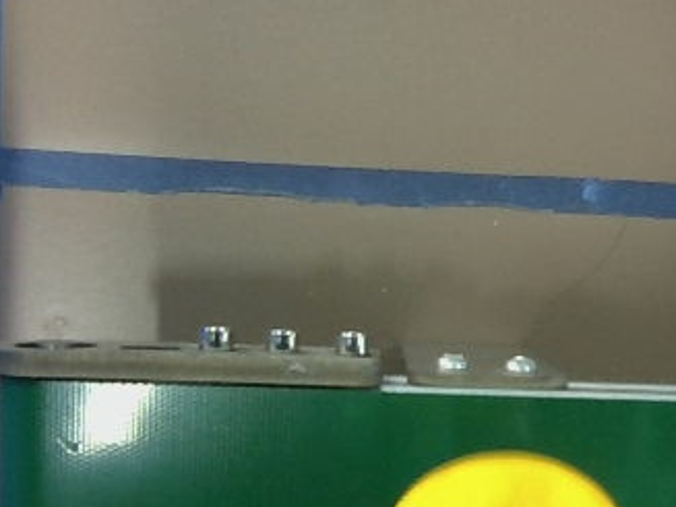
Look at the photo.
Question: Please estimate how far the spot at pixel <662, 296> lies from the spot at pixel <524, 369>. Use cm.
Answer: It's about 8cm.

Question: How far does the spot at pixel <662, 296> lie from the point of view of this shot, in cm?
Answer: 26cm or so.

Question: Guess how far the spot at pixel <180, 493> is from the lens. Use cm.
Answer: It's roughly 20cm from the lens.

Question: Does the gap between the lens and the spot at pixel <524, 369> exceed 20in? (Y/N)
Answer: N

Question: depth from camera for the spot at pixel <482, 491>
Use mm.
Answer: It's roughly 157mm from the lens.

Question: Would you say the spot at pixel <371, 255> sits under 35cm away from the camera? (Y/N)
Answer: Y

